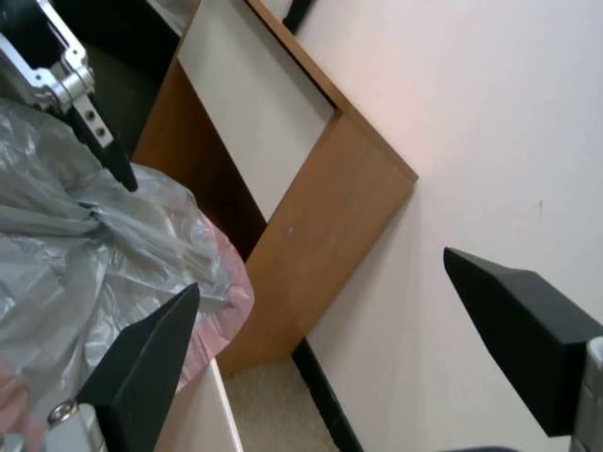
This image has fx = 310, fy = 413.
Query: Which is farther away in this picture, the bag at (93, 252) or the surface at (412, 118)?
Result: I'd go with the surface at (412, 118).
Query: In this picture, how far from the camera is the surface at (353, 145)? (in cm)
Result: Maybe 40.6 centimeters.
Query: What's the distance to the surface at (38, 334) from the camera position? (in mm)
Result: Approximately 172 millimeters.
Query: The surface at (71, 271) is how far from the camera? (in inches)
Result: It's roughly 7.7 inches from the lens.
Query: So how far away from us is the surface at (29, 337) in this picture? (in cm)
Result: 16.8 centimeters from the camera.
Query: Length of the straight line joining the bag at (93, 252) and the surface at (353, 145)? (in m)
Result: Close to 0.306 meters.
